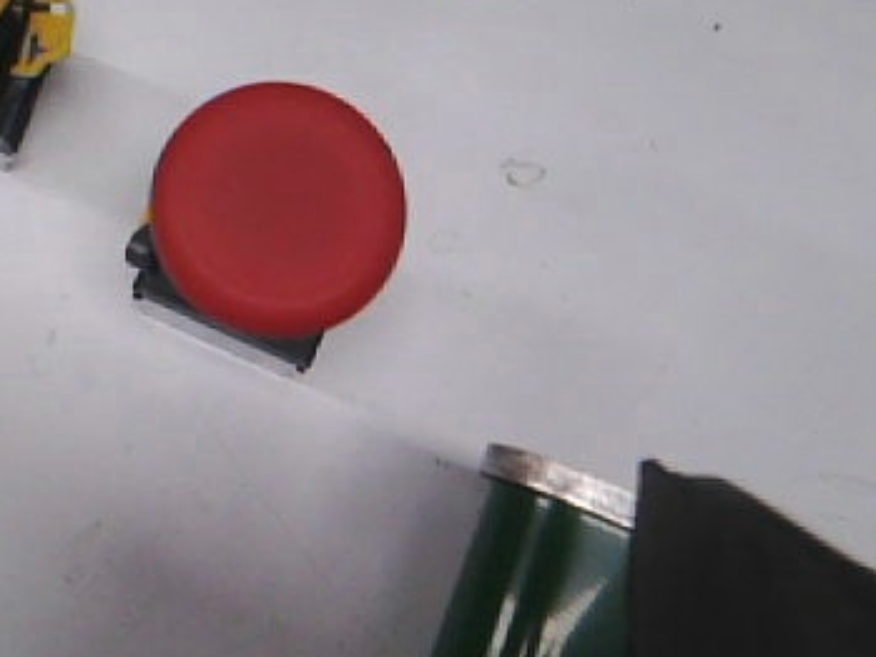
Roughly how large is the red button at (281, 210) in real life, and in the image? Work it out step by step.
True span ≈ 3.7 cm
Edges: (154, 210), (405, 210)
Apparent span = 405 - 154 = 251 px
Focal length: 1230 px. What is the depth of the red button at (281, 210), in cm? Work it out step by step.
Distance from the camera = focal length · true span / apparent span = 1230 · 3.7 / 251 = 18.1 cm
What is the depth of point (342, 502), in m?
0.248
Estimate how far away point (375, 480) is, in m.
0.249
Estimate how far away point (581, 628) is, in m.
0.179
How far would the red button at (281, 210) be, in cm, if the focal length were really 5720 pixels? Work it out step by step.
Distance from the camera = focal length · true span / apparent span = 5720 · 3.7 / 251 = 84.3 cm
